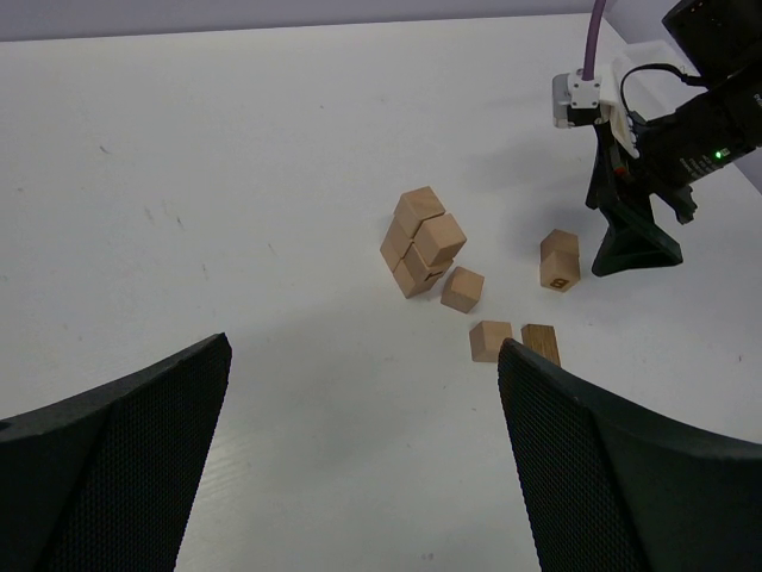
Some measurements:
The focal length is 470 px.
Query: Judging by the photo, are the gripper fingertips left of the cube @ [441, 238] or right of it?
Result: left
Query: Is the gap between the gripper fingertips and the wood block @ [461, 294] larger than 5 in, measured in a straight line?
Result: yes
